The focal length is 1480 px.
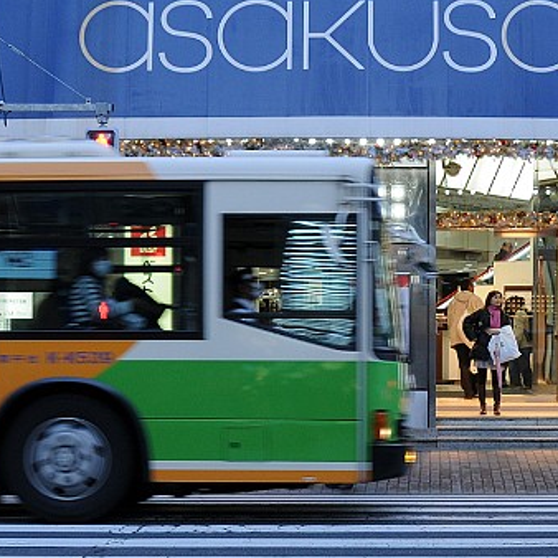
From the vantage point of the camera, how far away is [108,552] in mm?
10460

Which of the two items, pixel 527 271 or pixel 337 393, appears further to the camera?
pixel 527 271

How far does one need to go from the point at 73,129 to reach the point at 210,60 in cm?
226

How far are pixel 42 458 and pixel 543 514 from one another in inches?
182

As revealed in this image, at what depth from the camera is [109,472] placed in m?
12.7

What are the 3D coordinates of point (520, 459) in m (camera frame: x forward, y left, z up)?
(19.33, -3.20, -2.39)

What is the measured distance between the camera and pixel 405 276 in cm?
1424

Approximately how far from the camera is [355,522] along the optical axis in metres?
12.7

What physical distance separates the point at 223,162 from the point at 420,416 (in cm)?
962

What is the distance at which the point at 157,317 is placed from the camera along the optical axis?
12807mm

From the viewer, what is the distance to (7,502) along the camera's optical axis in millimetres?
14882

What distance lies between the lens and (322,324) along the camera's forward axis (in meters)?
12.7

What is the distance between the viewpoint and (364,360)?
12601 mm

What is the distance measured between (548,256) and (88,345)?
569 inches

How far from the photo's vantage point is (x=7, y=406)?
42.2 feet

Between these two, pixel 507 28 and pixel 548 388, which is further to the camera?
pixel 548 388

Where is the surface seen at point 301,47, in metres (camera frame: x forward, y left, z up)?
(22.03, -0.34, 3.36)

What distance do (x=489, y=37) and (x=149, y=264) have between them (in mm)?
10415

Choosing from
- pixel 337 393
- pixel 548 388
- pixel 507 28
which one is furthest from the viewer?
pixel 548 388

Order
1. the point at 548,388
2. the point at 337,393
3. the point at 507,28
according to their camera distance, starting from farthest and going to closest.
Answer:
1. the point at 548,388
2. the point at 507,28
3. the point at 337,393

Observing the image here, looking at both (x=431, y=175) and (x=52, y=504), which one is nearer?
(x=52, y=504)

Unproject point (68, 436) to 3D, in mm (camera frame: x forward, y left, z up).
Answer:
(12780, 1796, -1353)

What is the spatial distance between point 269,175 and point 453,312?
13163 mm
